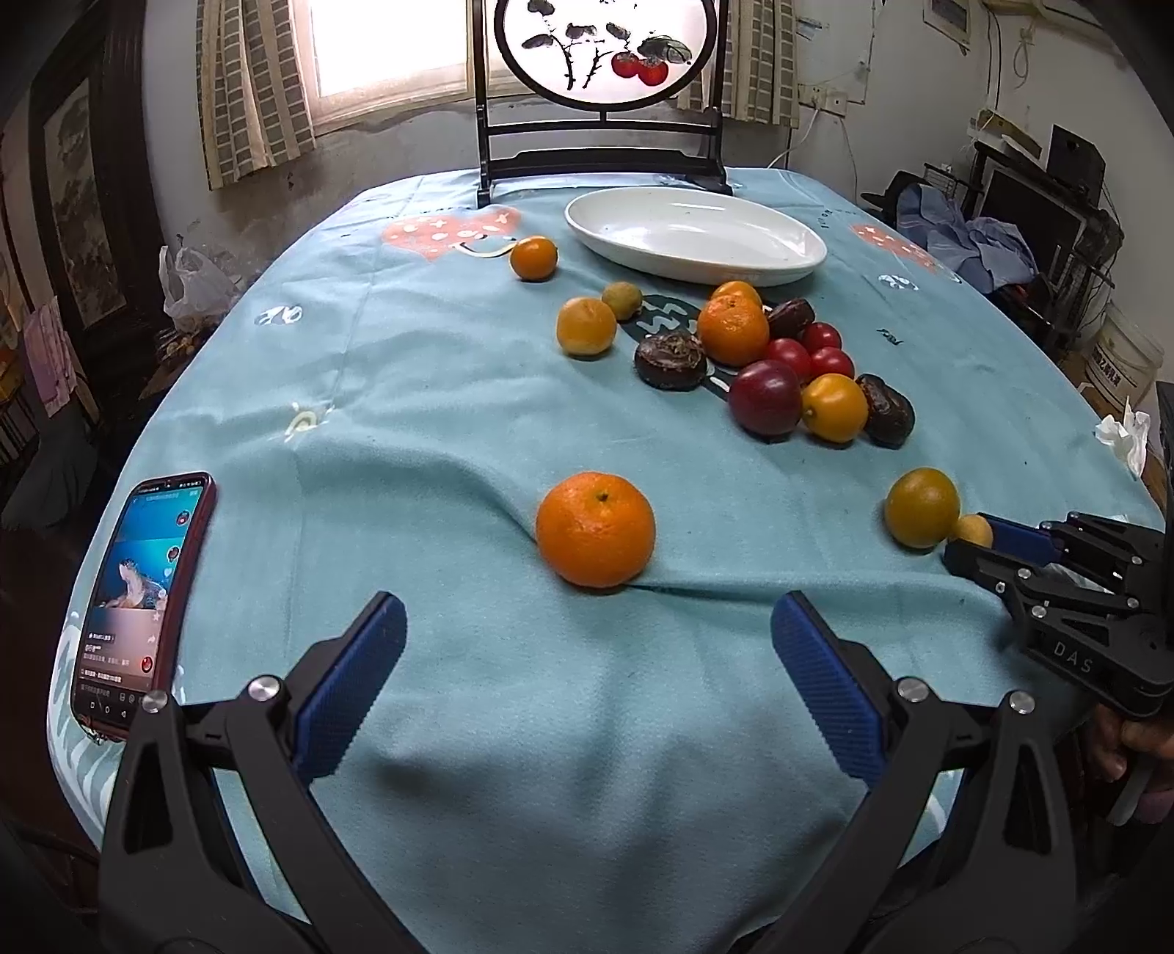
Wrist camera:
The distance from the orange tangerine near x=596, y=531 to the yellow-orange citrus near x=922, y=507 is 5.8 inches.
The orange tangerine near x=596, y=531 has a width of 1.7 inches.
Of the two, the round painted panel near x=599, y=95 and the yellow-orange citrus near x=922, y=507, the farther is the round painted panel.
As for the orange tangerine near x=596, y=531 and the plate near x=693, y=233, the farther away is the plate.
